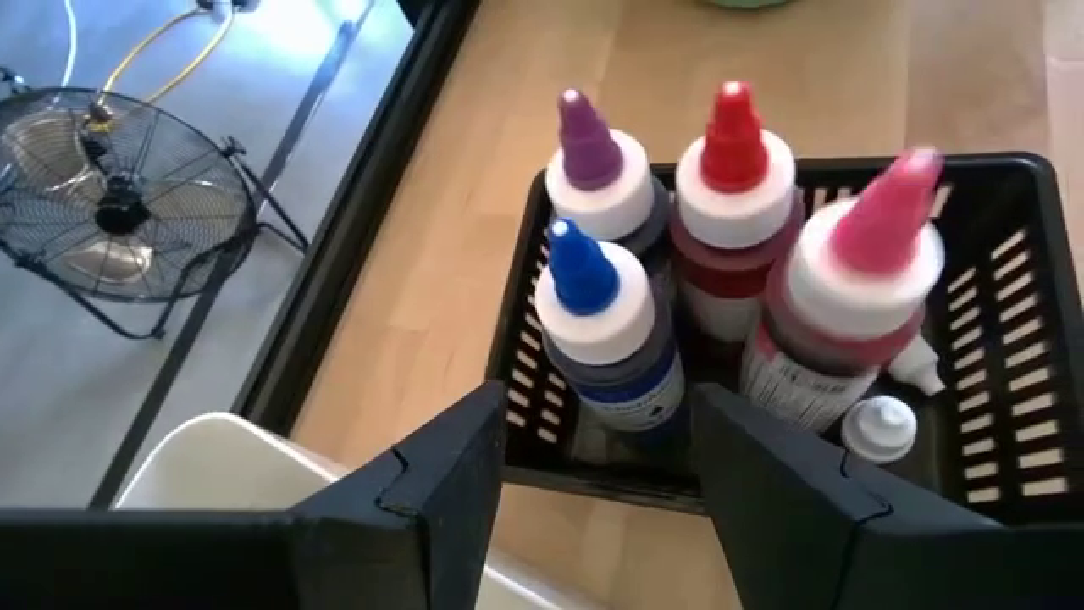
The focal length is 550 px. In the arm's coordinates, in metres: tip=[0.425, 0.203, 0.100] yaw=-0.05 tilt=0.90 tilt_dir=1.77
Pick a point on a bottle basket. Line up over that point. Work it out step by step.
Bottle basket: at (1000, 255)
Where the gripper would land: (638, 467)
Offset right in the image ≈ 0.111 m
Offset up in the image ≈ 0.057 m
Image right, in the arm's axes = (cos(yaw), sin(yaw)) = (cos(-0.05), sin(-0.05)) = (0.999, -0.050)
Image up, in the arm's axes = (-sin(yaw), cos(yaw)) = (0.050, 0.999)
Move = offset right · image right + offset up · image up = 0.111 · (0.999, -0.050) + 0.057 · (0.050, 0.999) = (0.114, 0.051) m
Goal = tip + move = (0.425, 0.203) + (0.114, 0.051) = (0.539, 0.254) m
Length of the move = √(0.114² + 0.051²) = 0.125 m
Lined up to begin with (within 0.02 m)? 0.125 ≥ 0.02, so no
